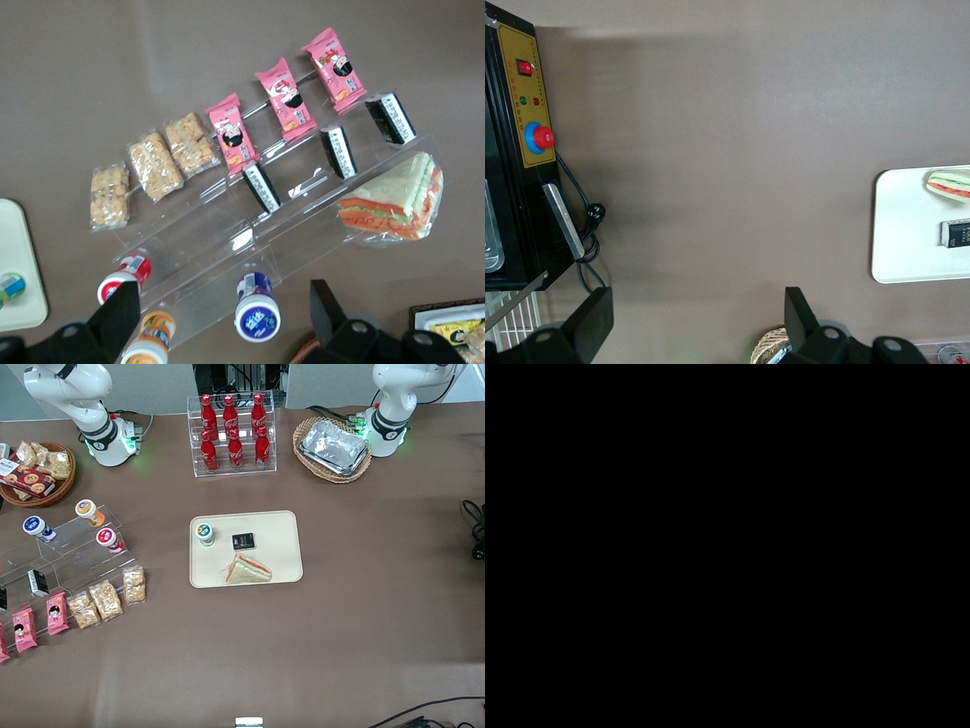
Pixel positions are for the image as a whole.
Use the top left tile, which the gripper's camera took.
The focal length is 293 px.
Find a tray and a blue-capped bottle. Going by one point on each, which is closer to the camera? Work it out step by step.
Tray: at (17, 238), depth ≈ 56.6 cm
Blue-capped bottle: at (256, 313), depth ≈ 35.0 cm
Comparison: 35.0 < 56.6
Closer to the camera: blue-capped bottle
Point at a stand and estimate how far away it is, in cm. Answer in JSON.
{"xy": [250, 226], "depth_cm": 57.1}
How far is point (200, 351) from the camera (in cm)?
61.4
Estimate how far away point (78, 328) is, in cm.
9.7
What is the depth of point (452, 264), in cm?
59.3
